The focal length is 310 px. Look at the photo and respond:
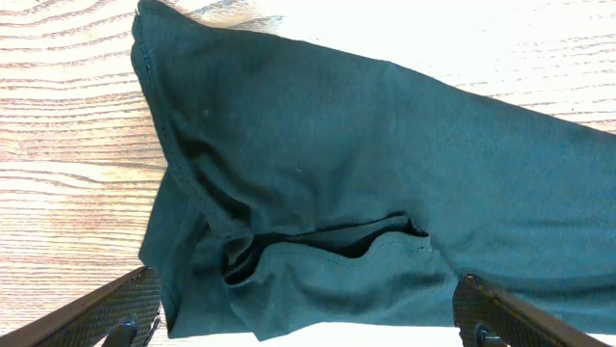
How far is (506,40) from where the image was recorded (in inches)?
7.67

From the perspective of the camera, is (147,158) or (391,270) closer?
(147,158)

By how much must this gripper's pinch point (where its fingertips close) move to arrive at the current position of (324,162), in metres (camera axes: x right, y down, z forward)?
(0.011, -0.041, 0.106)

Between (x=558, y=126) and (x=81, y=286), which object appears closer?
(x=558, y=126)

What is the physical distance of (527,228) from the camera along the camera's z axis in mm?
229

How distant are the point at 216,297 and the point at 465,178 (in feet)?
0.650

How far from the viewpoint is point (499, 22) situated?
19.1 cm

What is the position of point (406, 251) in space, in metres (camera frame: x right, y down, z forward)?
(0.071, 0.055, 0.226)

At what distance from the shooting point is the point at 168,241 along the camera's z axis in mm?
220

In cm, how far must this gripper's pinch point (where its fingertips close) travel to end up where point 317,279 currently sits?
14.3

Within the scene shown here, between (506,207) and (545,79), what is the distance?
0.294 ft

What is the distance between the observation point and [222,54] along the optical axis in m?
0.183

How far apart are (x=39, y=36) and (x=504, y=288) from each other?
0.370 meters

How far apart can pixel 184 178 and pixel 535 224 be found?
25.1cm

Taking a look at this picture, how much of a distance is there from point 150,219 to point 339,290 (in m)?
0.146

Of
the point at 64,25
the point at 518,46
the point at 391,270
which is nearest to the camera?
the point at 64,25

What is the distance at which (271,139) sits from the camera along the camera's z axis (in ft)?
0.635

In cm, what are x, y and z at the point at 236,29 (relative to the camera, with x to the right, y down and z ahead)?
(-4.3, -8.5, 18.3)

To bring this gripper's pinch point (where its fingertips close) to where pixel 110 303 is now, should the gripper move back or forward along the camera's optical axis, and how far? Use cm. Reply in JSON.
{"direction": "back", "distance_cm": 2.3}

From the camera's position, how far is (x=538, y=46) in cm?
19.8

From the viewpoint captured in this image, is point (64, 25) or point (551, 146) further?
point (551, 146)

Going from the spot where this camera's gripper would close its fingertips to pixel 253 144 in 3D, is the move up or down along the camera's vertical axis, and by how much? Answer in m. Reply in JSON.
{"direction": "up", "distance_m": 0.053}

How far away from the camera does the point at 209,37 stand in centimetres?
18.1

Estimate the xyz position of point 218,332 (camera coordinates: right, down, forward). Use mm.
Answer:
(-70, 122, 241)

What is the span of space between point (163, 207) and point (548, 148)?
0.266 m

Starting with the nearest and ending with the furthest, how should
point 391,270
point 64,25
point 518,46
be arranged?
point 64,25
point 518,46
point 391,270

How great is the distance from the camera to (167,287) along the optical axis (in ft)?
0.751
